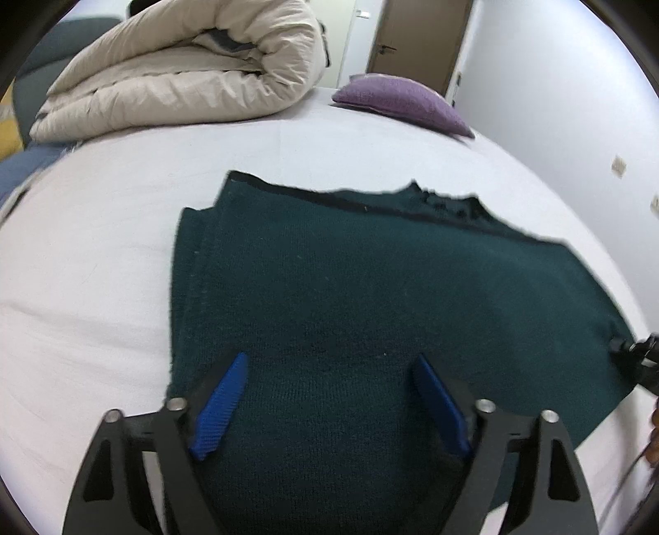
i need the depth for the spot at pixel <405, 420>
(in inches)
=> About 4.2 in from the camera.
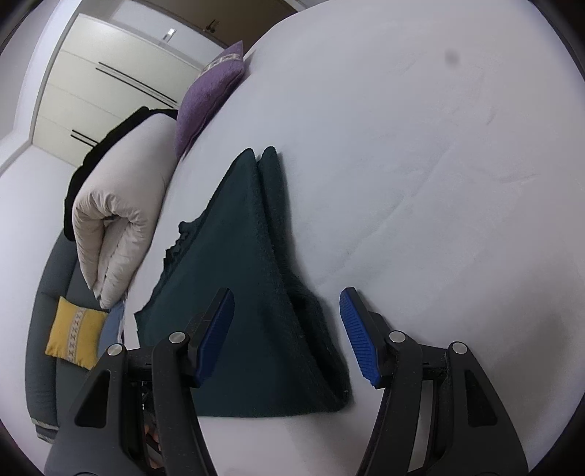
i need the depth for the spot at pixel <284, 308>
(in inches)
=> About 5.3 in from the camera.
